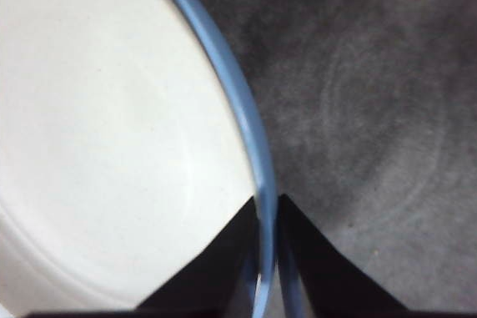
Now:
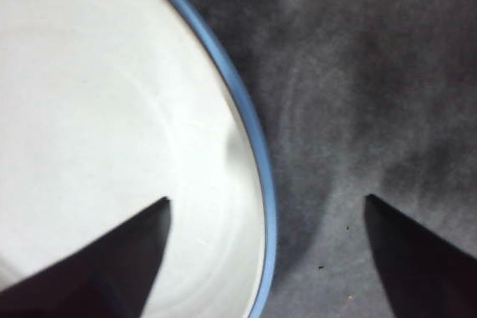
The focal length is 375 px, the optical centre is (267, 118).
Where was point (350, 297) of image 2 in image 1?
[376, 252]
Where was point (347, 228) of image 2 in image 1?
[374, 189]
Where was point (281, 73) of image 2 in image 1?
[324, 56]
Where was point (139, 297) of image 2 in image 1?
on the gripper
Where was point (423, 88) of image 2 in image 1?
[441, 68]
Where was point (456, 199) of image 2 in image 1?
[468, 161]
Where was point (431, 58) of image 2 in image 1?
[448, 42]
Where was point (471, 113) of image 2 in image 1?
out of view
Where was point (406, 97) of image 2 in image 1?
[427, 75]
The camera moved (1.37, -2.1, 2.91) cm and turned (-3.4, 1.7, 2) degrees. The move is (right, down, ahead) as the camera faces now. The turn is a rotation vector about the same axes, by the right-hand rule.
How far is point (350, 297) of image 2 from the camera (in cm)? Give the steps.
Match in image 1: (376, 252)
Lens distortion: small
Corrected for the turn = (376, 252) rotated by (3.4, -1.7, -2) degrees = (366, 223)
Shift in y = 223 - 297 = -74 px
Pixels from centre = 223 - 118 = 105 px
Depth = (focal length * move down - pixels from centre * move ahead) / shift = (375 * (-2.1) - 105 * 2.91) / (-74) = (-787.5 - 305.55) / (-74) = -1093.05 / (-74) = 14.8 cm
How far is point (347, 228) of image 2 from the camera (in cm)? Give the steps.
Match in image 1: (374, 189)
Lens distortion: small
Corrected for the turn = (374, 189) rotated by (3.4, -1.7, -2) degrees = (363, 162)
Shift in y = 162 - 228 = -66 px
Pixels from centre = 162 - 118 = 44 px
Depth = (focal length * move down - pixels from centre * move ahead) / shift = (375 * (-2.1) - 44 * 2.91) / (-66) = (-787.5 - 128.04) / (-66) = -915.54 / (-66) = 13.9 cm
